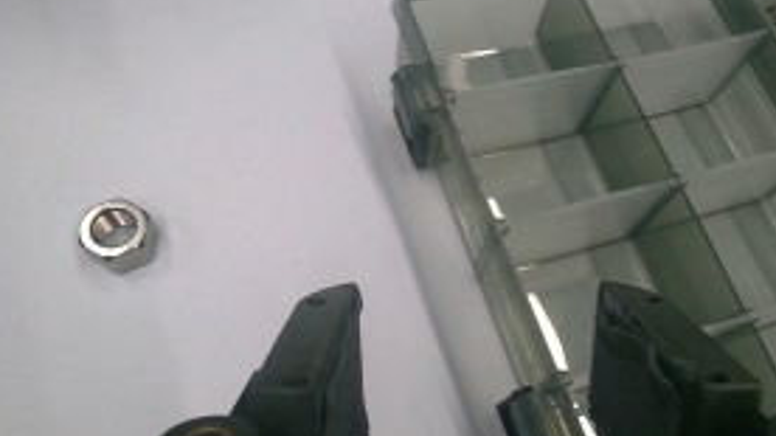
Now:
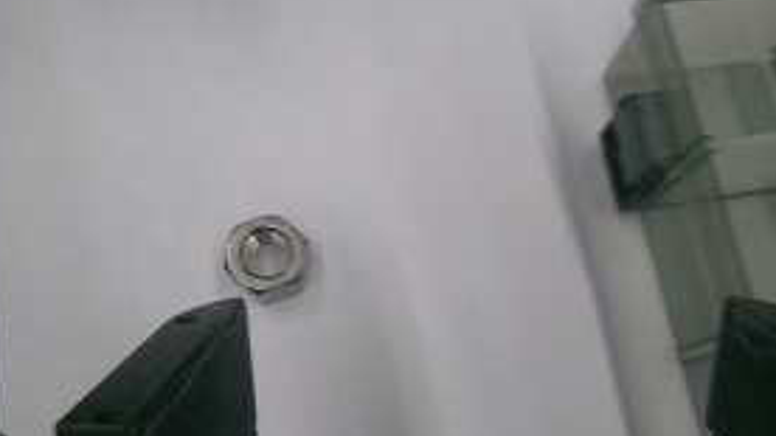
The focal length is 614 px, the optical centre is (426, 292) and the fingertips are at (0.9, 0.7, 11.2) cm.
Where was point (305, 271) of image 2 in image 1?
[149, 239]
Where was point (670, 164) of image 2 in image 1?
[429, 117]
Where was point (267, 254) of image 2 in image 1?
[118, 231]
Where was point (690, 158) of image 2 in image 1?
[441, 110]
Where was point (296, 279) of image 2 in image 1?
[140, 246]
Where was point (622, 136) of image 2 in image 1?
[398, 104]
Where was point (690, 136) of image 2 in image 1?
[436, 93]
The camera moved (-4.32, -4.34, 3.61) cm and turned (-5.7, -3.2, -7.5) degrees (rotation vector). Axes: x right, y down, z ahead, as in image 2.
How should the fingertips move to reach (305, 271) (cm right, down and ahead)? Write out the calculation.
In image 1: (149, 239)
Lens distortion: small
With the camera's turn undone = (149, 239) rotated by (5.7, 3.2, 7.5) degrees = (198, 145)
Disparity in y = 145 - 271 = -126 px
Pixels from centre = 145 - 292 = -147 px
Depth = (focal length * move down - pixels from centre * move ahead) / disparity = (614 * (-4.34) - (-147) * 3.61) / (-126) = (-2664.76 - (-530.67)) / (-126) = -2134.09 / (-126) = 16.9 cm
Right of the camera = (x - centre x) * depth / focal length = (305 - 426) * 16.9 / 614 = -3.3 cm
Down from the camera = (y - centre y) * depth / focal length = (271 - 292) * 16.9 / 614 = -0.6 cm
Offset = (right, down, depth) - fingertips = (-3.3, -0.6, 16.9) - (0.9, 0.7, 11.2) = (-4.2, -1.3, 5.7) cm
Between the fingers? no
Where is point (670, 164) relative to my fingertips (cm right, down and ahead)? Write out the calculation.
In image 1: (429, 117)
Lens distortion: small
With the camera's turn undone = (429, 117) rotated by (5.7, 3.2, 7.5) degrees = (492, 53)
Disparity in x = 492 - 670 = -178 px
Pixels from centre = 492 - 426 = 66 px
Depth = (focal length * move right - pixels from centre * move ahead) / disparity = (614 * (-4.32) - 66 * 3.61) / (-178) = (-2652.48 - 238.26) / (-178) = -2890.74 / (-178) = 16.2 cm
Right of the camera = (x - centre x) * depth / focal length = (670 - 426) * 16.2 / 614 = 6.4 cm
Down from the camera = (y - centre y) * depth / focal length = (164 - 292) * 16.2 / 614 = -3.4 cm
Offset = (right, down, depth) - fingertips = (6.4, -3.4, 16.2) - (0.9, 0.7, 11.2) = (5.5, -4.1, 5.0) cm
Between the fingers? no
